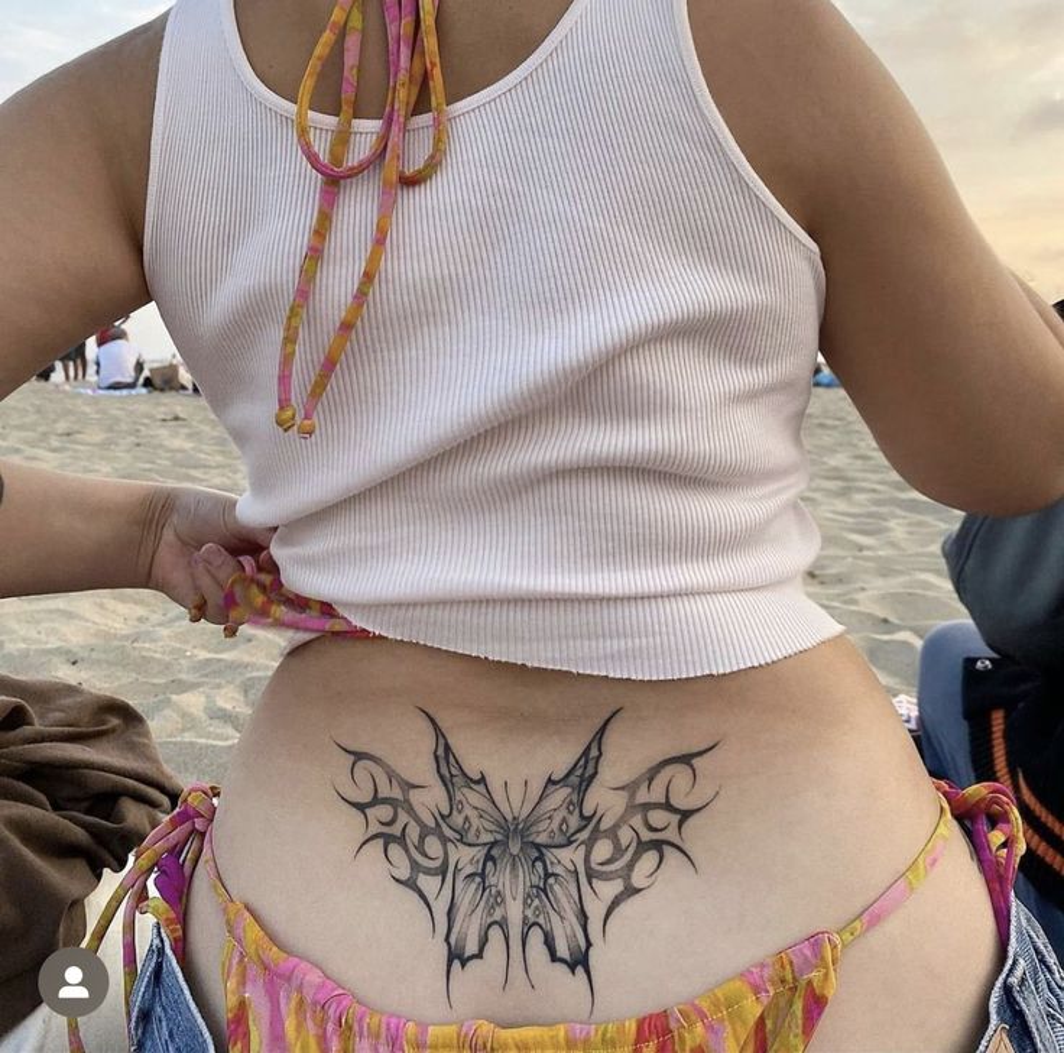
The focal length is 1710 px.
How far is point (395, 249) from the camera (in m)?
0.834
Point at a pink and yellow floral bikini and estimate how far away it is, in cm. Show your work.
Pixel: (344, 1021)
Edge pixels: (70, 1029), (1002, 942)
Size in the image = √((1002 − 70)² + (1029 − 942)²) = 936 px
Actual size ≈ 46.4 cm
Distance = focal length × actual size ÷ size in the image = 1710 × 46.4 ÷ 936 = 84.8 cm
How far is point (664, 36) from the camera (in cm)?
79.5
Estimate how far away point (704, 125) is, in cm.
80.2
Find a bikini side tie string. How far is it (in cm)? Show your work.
Pixel: (992, 839)
Edge pixels: (976, 783), (1006, 945)
Size in the image = √((1006 − 976)² + (945 − 783)²) = 165 px
Actual size ≈ 9.0 cm
Distance = focal length × actual size ÷ size in the image = 1710 × 9.0 ÷ 165 = 93.3 cm
